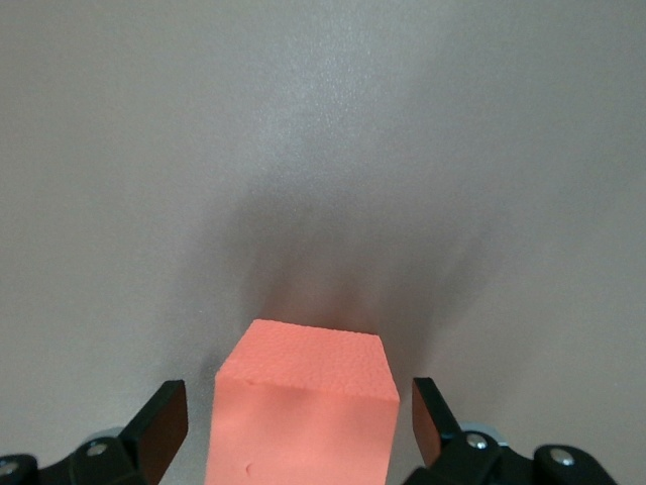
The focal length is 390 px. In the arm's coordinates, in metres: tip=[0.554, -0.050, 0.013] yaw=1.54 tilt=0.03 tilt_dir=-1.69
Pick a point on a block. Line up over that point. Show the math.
Block: pixel (306, 403)
Where the gripper would land: (299, 386)
Offset right in the image ≈ 0.006 m
Offset up in the image ≈ 0.013 m, after correcting for the viewing angle (in raw pixels, the point is below the landing spot)
Image right, in the arm's axes = (cos(yaw), sin(yaw)) = (cos(1.54), sin(1.54)) = (0.031, 1.000)
Image up, in the arm's axes = (-sin(yaw), cos(yaw)) = (-1.000, 0.031)
Move = offset right × image right + offset up × image up = 0.006 × (0.031, 1.000) + 0.013 × (-1.000, 0.031) = (-0.013, 0.006) m
New position = tip + move = (0.554, -0.050) + (-0.013, 0.006) = (0.541, -0.044) m
Length of the move = √((-0.013)² + 0.006²) = 0.014 m
Lined up before moving (within 0.02 m)? 0.014 < 0.02, so yes
